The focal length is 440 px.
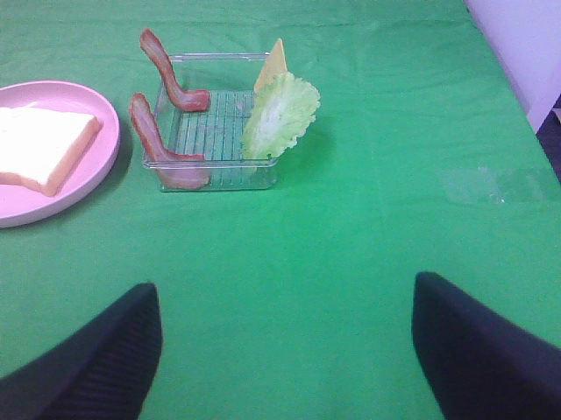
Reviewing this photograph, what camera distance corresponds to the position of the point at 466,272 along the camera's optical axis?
39.8cm

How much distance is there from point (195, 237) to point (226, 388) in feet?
0.47

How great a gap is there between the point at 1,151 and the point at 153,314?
42.0cm

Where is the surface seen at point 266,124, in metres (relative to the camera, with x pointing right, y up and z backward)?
(-0.015, 0.072, -0.453)

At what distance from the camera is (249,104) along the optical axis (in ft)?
1.79

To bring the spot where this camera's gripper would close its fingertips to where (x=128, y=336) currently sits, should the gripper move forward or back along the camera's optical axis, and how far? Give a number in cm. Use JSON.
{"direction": "back", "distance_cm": 2.4}

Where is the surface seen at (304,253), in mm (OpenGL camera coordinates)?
(23, -56, -408)

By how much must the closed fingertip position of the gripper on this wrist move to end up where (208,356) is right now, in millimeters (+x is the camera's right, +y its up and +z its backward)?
(-57, -97, -226)

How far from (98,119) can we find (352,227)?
314 millimetres

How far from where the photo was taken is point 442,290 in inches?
4.12

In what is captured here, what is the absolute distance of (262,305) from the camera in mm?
374

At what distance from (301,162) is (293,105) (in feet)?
0.22

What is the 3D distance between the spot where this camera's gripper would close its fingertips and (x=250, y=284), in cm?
27.2

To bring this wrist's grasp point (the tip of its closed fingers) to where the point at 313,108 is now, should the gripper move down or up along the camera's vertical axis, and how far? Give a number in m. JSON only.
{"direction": "up", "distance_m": 0.116}

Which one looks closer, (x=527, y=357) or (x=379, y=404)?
(x=527, y=357)

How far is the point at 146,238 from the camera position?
1.366 feet

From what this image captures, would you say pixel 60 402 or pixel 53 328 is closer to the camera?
pixel 60 402

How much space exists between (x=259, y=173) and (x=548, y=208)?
0.29m

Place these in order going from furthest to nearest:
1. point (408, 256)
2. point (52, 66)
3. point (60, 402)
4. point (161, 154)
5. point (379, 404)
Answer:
point (52, 66) → point (161, 154) → point (408, 256) → point (379, 404) → point (60, 402)

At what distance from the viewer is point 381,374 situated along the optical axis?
1.114 feet

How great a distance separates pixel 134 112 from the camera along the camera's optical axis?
40.6 cm

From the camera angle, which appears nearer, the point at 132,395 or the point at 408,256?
the point at 132,395

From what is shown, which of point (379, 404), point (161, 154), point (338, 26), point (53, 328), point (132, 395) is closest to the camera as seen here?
point (132, 395)

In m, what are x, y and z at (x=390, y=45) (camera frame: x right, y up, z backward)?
(0.158, 0.213, -0.633)

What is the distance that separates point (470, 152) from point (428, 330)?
43.4 cm

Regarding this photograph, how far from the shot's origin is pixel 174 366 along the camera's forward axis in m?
0.34

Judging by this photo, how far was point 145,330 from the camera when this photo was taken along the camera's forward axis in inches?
4.17
